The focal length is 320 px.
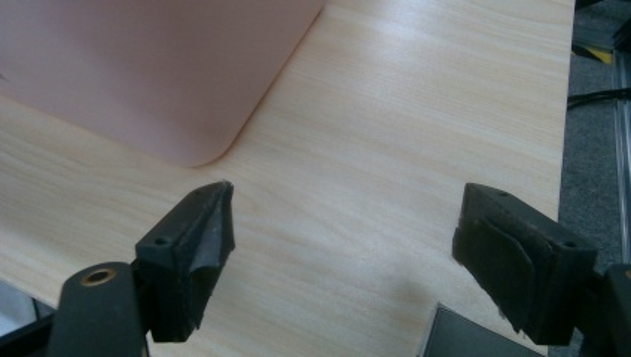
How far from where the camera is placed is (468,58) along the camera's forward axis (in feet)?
0.566

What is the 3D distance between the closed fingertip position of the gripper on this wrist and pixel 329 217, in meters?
0.022

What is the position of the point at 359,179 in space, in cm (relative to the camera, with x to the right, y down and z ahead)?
(1.9, 0.0, 14.0)

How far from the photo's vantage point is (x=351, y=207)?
13.4 centimetres

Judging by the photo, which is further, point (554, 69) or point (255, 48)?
point (554, 69)

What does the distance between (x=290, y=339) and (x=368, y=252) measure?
1.67 inches

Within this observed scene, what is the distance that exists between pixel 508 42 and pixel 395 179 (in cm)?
11.2

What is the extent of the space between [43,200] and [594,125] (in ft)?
3.966

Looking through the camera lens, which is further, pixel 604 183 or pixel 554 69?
pixel 604 183

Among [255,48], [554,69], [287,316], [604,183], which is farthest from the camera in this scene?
[604,183]

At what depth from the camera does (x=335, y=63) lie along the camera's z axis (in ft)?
0.557

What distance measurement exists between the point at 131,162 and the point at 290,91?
80mm

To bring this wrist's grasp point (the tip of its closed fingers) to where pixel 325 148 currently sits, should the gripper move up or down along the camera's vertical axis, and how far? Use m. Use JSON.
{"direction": "up", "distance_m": 0.020}

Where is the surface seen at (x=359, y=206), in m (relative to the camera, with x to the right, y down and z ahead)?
(0.018, 0.012, 0.134)

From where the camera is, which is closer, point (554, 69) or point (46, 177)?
point (46, 177)

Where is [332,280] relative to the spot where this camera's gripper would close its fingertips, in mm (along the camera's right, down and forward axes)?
(-2, 32, 8)

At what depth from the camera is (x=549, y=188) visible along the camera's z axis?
139mm

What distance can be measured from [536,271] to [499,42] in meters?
0.156

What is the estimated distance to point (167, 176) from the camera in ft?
0.455

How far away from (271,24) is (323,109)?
0.044 metres

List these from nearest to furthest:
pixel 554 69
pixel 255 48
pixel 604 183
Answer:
pixel 255 48 → pixel 554 69 → pixel 604 183

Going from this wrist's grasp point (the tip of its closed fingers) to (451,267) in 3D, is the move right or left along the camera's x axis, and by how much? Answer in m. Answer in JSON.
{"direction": "right", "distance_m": 0.044}

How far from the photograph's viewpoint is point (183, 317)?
65mm

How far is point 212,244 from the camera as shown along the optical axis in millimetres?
80

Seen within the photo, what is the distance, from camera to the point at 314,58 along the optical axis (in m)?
0.171

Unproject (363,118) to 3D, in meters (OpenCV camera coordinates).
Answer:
(0.023, -0.029, 0.154)

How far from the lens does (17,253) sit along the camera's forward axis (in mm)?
123
